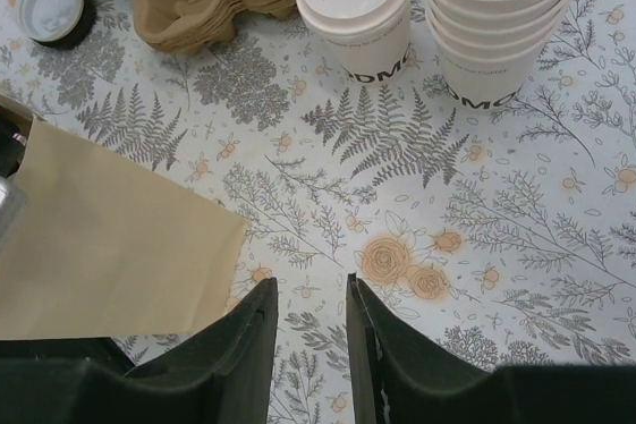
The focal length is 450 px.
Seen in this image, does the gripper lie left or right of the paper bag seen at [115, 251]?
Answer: right
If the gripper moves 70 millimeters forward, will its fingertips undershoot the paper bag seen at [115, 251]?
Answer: Yes
